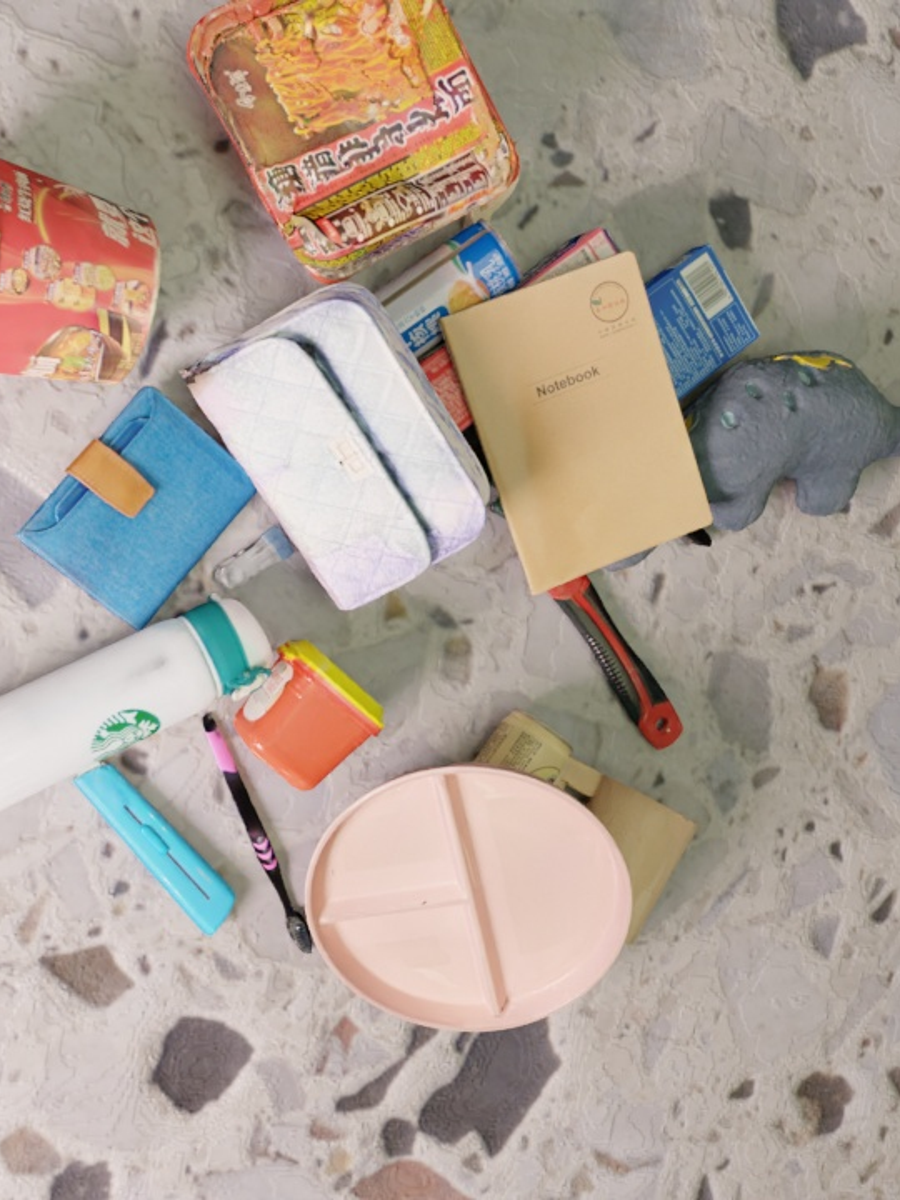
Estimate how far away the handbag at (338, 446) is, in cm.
101.2
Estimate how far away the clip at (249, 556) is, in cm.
104.9
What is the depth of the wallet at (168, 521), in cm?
100.6
